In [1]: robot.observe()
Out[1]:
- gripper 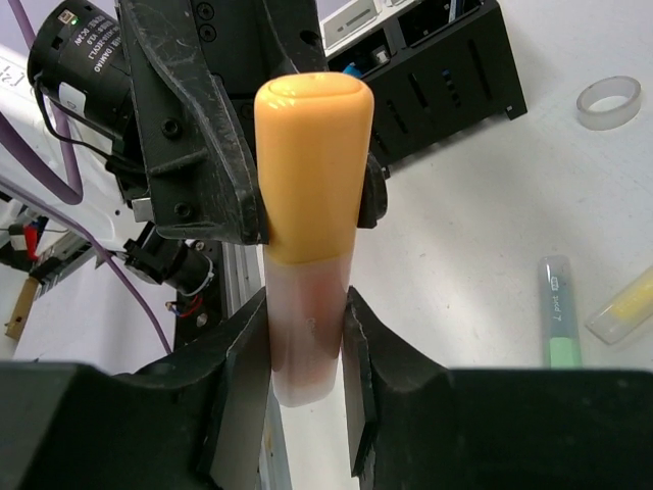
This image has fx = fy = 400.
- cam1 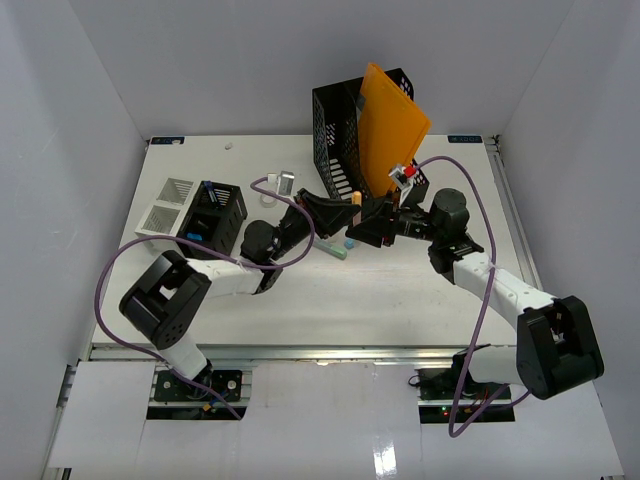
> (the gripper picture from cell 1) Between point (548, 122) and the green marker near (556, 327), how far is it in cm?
Close to 23.4 cm.
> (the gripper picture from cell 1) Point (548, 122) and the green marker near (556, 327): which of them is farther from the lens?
Point (548, 122) lies farther out.
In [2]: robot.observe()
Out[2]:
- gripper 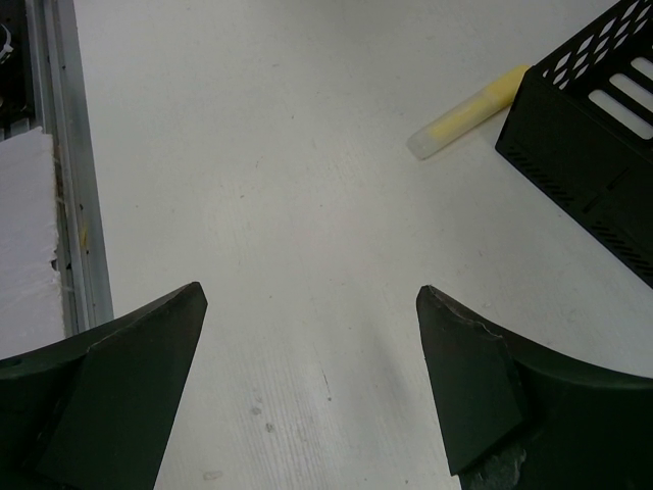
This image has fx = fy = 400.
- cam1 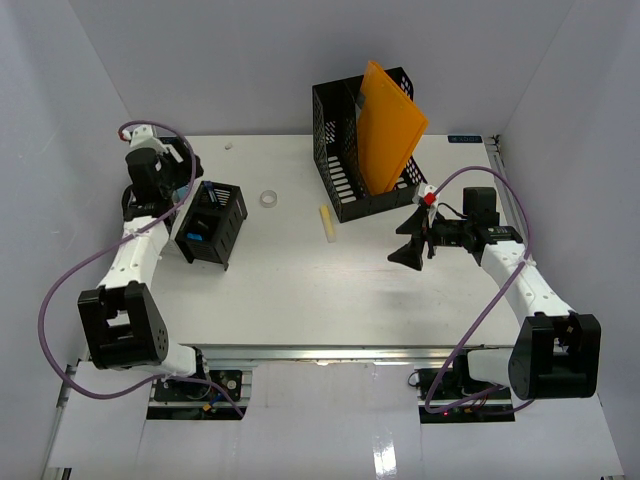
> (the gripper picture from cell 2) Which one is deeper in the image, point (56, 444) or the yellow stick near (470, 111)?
The yellow stick near (470, 111) sits farther back.
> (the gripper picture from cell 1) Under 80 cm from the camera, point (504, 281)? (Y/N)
Y.
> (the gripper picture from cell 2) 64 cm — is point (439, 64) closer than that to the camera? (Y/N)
Y.
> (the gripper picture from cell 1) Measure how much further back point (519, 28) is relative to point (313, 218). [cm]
It's 43.7 cm deeper.
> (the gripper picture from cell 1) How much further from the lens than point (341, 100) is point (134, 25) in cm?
Around 5.0 cm deeper.
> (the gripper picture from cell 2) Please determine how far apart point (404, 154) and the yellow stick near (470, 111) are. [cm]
roughly 6.2 cm
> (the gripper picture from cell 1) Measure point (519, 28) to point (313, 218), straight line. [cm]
58.3 cm
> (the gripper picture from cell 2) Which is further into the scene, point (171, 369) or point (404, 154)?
Point (404, 154) is deeper.
